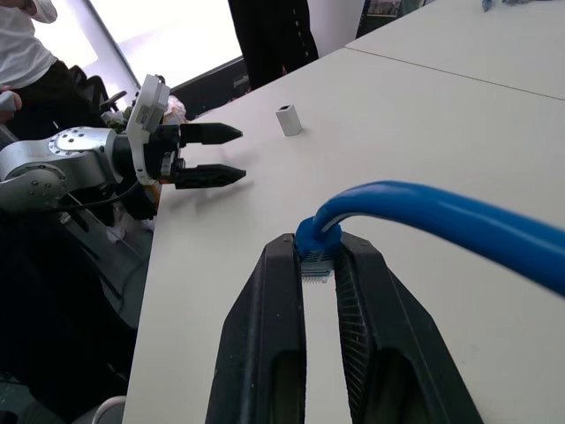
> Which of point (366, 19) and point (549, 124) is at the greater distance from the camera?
The more distant is point (366, 19).
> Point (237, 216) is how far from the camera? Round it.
It's about 34 centimeters away.
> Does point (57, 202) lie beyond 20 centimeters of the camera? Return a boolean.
true
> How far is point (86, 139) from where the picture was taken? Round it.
The camera is 37 centimeters from point (86, 139).
